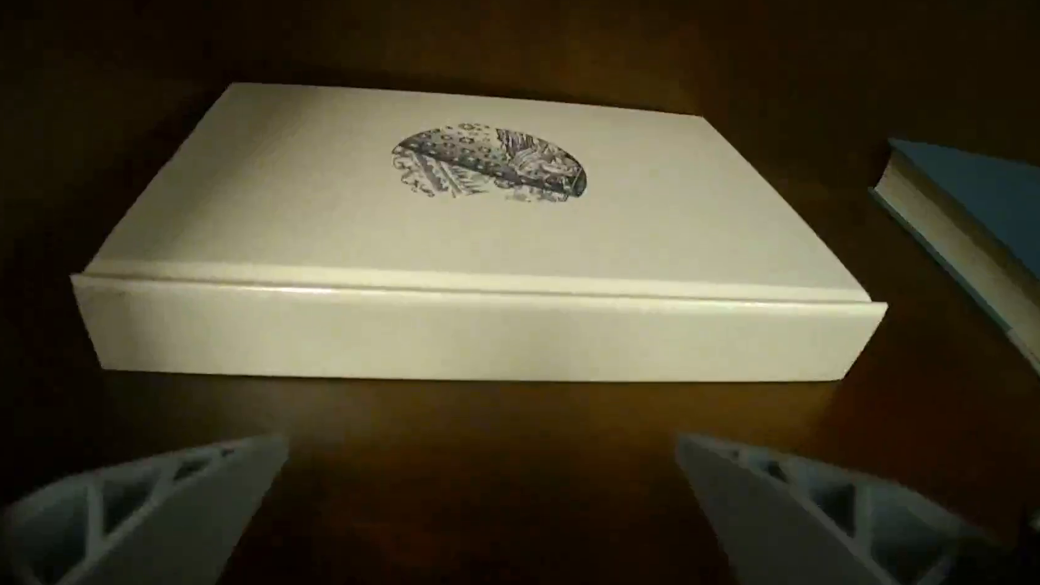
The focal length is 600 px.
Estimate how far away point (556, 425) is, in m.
0.170
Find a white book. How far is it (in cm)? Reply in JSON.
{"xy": [328, 232], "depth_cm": 17.9}
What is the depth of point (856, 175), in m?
0.323
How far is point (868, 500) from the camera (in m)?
0.073
